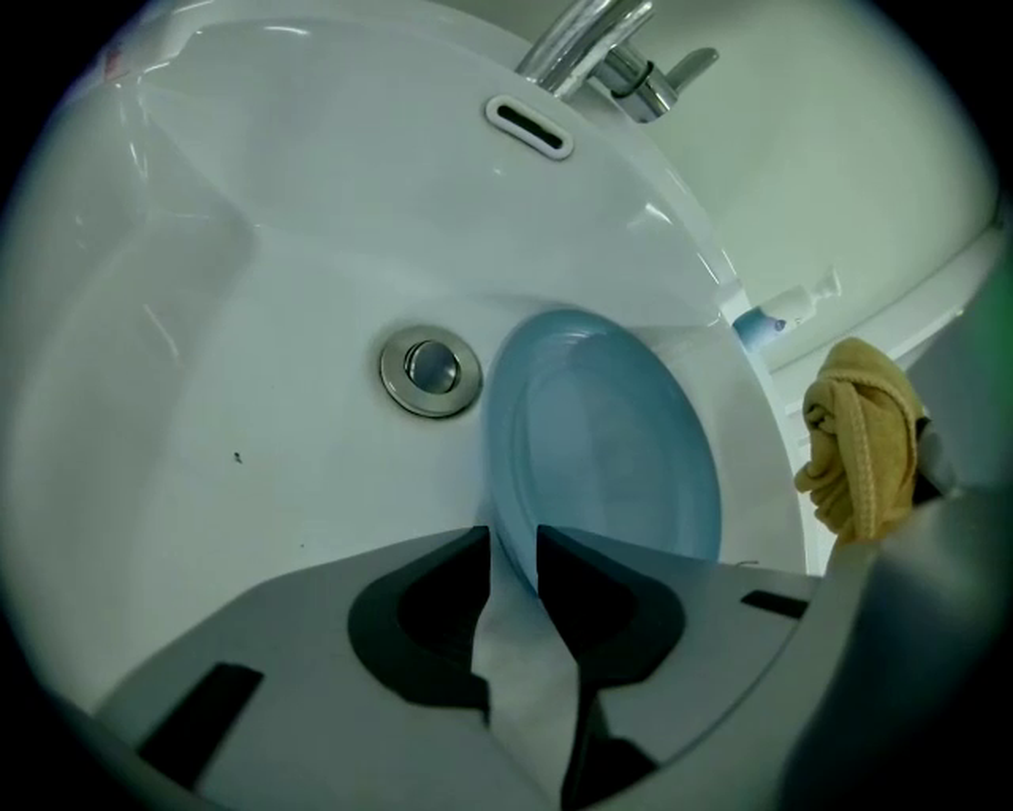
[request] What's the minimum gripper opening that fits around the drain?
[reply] 60 millimeters.
